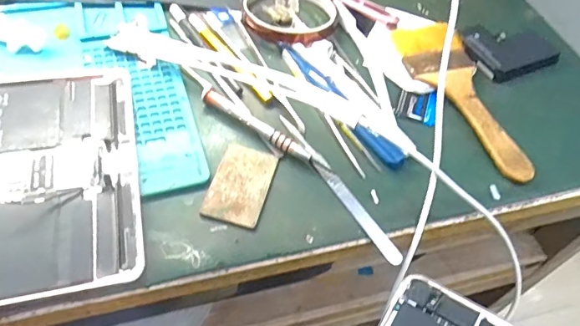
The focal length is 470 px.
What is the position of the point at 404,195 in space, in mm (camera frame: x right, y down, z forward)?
(78, 22, 322)

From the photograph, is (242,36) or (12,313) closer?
(12,313)

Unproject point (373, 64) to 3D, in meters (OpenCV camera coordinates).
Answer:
(0.070, -0.081, 0.391)

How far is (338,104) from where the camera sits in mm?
363

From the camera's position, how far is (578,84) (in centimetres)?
41.2

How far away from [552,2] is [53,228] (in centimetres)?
100.9

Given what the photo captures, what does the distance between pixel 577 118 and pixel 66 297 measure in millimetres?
398

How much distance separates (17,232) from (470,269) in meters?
0.392

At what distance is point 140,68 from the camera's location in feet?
1.186

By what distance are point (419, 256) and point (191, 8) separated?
0.314 metres

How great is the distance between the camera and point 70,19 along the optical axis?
38.3 centimetres

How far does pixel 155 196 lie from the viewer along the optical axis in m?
0.301

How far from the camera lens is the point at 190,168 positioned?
31.3 centimetres

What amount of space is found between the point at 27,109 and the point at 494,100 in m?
0.352

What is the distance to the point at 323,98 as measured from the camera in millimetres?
365

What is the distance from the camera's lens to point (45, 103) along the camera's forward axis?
0.329 m

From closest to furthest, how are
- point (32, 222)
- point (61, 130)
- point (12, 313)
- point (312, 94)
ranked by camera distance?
1. point (12, 313)
2. point (32, 222)
3. point (61, 130)
4. point (312, 94)

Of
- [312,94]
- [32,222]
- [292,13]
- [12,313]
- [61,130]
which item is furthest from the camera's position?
[292,13]

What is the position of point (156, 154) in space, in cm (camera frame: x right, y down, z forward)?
(-9.0, -0.6, 31.9)

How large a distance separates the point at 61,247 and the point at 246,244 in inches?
4.11

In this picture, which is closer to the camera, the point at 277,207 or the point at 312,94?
the point at 277,207

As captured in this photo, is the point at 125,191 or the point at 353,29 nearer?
the point at 125,191

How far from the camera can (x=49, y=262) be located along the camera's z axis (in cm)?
25.8
